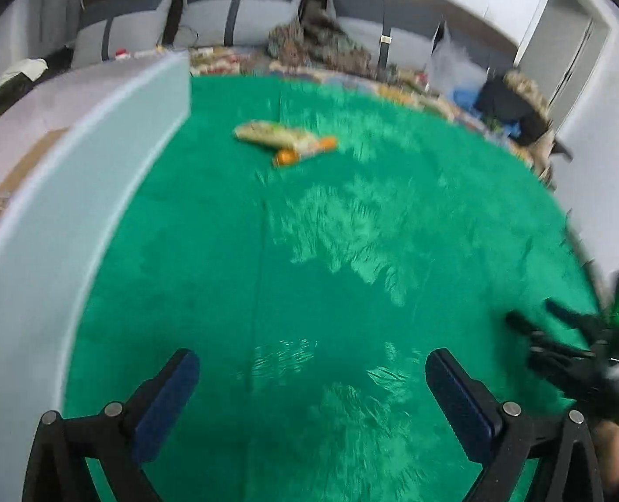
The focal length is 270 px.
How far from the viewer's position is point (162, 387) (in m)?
0.074

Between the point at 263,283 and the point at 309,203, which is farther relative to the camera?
the point at 309,203

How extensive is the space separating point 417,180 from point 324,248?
7.45 inches

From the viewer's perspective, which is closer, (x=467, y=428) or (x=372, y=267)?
(x=467, y=428)

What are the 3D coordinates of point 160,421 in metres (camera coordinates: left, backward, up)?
(0.050, -0.066, -0.055)

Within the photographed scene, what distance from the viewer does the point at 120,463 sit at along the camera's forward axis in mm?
37

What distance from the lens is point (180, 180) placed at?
9.81 inches

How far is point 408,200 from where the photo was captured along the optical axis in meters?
0.298

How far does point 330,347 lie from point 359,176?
0.204 m

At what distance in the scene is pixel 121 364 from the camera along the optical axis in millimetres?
139

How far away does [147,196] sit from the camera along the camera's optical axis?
230 millimetres

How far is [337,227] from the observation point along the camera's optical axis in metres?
0.248

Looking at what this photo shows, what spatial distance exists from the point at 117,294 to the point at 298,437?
0.546 feet

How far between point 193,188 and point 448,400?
26.3 centimetres

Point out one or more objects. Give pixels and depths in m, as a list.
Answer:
- wrapped snack (272, 133): 0.284 m
- white box (88, 200): 0.158 m
- sausage (303, 150): 0.288 m

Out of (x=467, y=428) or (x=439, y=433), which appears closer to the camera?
(x=467, y=428)

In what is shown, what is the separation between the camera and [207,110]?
351 mm

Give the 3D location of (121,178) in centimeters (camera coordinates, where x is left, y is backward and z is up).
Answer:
(17.8, -20.6, 7.3)
